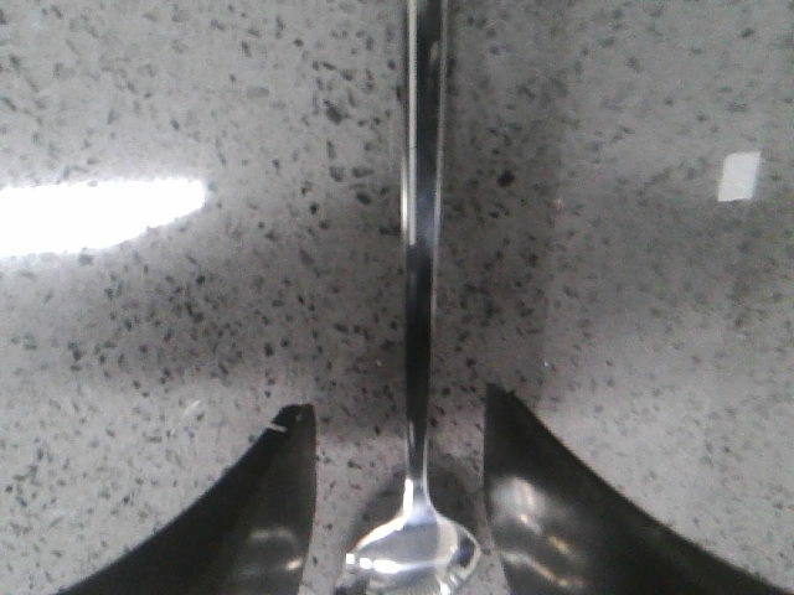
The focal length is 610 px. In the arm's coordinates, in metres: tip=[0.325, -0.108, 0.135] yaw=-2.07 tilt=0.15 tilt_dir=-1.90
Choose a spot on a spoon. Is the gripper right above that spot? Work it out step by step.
Spoon: at (417, 554)
Going straight down, the gripper lands at: (392, 392)
Offset right in the picture ≈ 0.004 m
Offset up in the picture ≈ -0.040 m
Picture right, in the arm's axes = (cos(yaw), sin(yaw)) = (cos(-2.07), sin(-2.07)) = (-0.479, -0.878)
Picture up, in the arm's axes = (-sin(yaw), cos(yaw)) = (0.878, -0.479)
Move = offset right × picture right + offset up × picture up = 0.004 × (-0.479, -0.878) + (-0.040) × (0.878, -0.479) = (-0.037, 0.016) m
Target = tip + move = (0.325, -0.108) + (-0.037, 0.016) = (0.288, -0.092) m
Length of the move = √((-0.037)² + 0.016²) = 0.040 m
Lined up (within 0.02 m)? 0.040 ≥ 0.02, so no
